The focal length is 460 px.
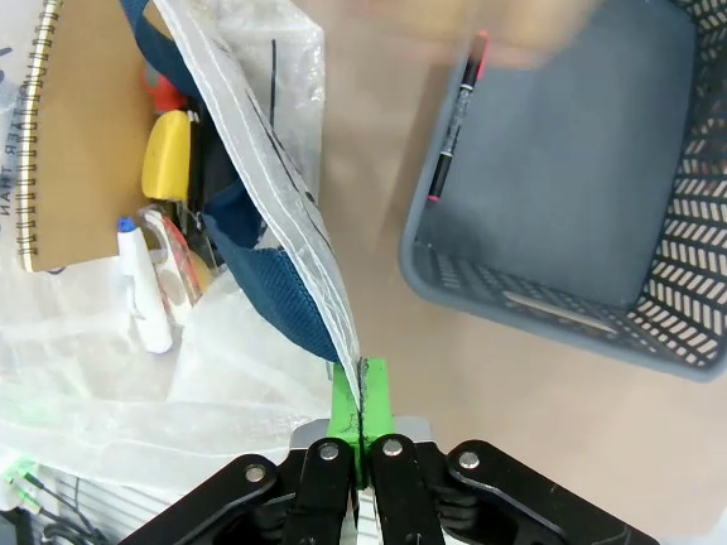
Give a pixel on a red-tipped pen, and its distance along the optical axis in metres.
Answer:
(453, 121), 0.322 metres

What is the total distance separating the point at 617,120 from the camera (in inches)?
12.52

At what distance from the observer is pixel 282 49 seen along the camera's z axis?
0.312 meters

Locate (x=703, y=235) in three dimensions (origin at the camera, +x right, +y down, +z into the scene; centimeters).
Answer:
(25.5, -2.9, 27.5)

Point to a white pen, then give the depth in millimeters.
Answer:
[139,285], 284 millimeters

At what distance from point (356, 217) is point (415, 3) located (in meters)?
0.177

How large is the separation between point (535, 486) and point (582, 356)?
0.305 m

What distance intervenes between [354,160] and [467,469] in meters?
0.274

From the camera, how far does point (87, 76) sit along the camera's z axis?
0.218 metres

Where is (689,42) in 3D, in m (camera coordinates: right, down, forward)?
(0.295, -0.208, 0.298)

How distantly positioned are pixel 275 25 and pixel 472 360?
30.2cm

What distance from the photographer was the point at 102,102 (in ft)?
0.770

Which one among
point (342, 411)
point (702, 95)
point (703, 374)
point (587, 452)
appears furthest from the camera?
point (587, 452)

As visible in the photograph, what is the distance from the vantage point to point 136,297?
28.9 cm

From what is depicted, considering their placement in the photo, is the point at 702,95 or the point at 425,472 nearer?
the point at 425,472

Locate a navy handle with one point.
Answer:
(275, 285)

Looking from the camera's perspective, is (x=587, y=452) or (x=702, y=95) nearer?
(x=702, y=95)

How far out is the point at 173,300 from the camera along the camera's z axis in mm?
301

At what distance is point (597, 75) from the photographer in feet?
1.025

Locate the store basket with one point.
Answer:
(537,304)

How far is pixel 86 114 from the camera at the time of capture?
226mm
